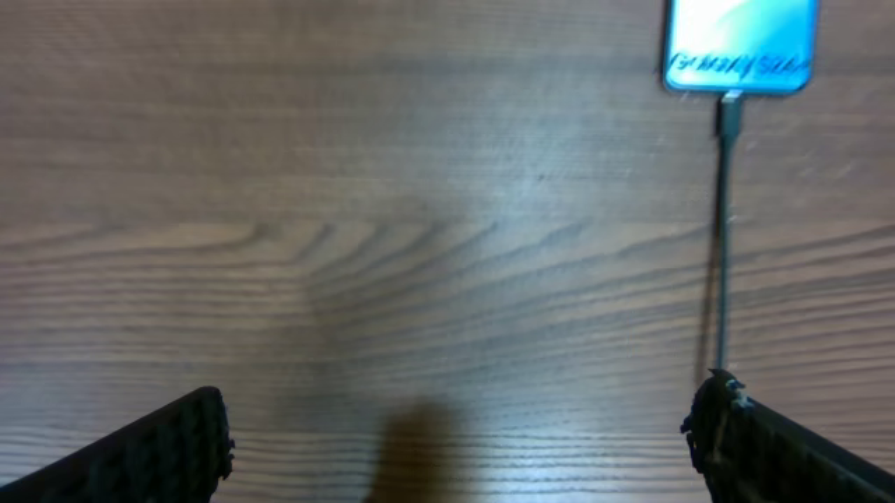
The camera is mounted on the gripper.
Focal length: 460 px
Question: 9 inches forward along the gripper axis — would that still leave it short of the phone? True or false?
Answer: false

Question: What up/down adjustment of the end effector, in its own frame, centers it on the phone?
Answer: 2.7 inches up

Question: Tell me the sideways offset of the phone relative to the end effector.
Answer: 6.0 inches right

